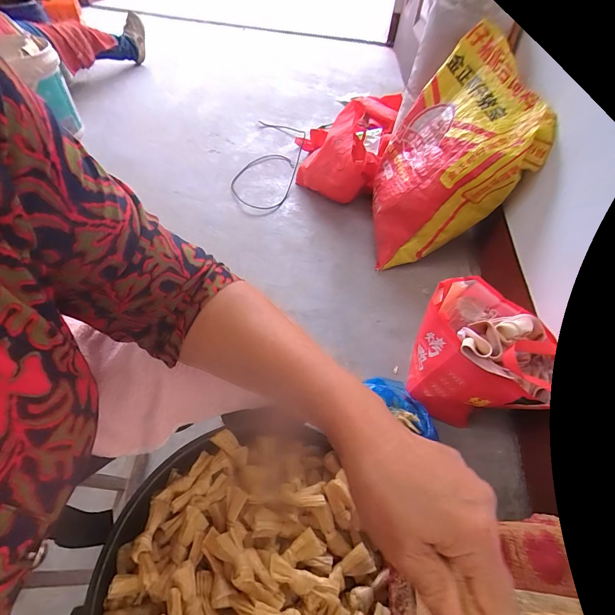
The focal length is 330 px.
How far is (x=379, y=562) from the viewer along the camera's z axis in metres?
0.341

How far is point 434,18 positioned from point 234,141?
2.822 ft

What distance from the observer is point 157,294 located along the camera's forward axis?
248mm

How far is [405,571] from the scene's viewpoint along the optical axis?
179mm

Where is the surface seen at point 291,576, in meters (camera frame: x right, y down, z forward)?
(-0.015, 0.249, 0.310)

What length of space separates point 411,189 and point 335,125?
1.434 feet

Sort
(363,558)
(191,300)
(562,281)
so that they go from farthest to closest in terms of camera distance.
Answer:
1. (562,281)
2. (363,558)
3. (191,300)

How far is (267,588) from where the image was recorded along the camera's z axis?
0.984 ft

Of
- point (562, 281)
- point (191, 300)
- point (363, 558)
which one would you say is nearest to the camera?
point (191, 300)

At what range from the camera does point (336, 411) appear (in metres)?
0.214

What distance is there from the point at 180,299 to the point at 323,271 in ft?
2.589

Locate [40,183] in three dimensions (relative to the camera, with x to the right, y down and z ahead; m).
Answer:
(-0.131, -0.061, 0.164)

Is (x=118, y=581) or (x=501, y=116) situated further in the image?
(x=501, y=116)

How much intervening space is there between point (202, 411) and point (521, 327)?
23.05 inches

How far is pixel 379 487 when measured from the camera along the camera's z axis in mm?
187

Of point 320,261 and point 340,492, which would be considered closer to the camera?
point 340,492

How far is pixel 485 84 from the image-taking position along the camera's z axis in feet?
2.998

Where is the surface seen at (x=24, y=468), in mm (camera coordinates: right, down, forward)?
(-146, 83, 172)

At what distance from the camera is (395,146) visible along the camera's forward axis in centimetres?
112.0

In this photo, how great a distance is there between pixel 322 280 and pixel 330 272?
1.52 inches

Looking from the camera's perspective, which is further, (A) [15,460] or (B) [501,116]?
(B) [501,116]

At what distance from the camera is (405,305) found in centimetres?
95.4

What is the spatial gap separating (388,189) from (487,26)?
1.609ft
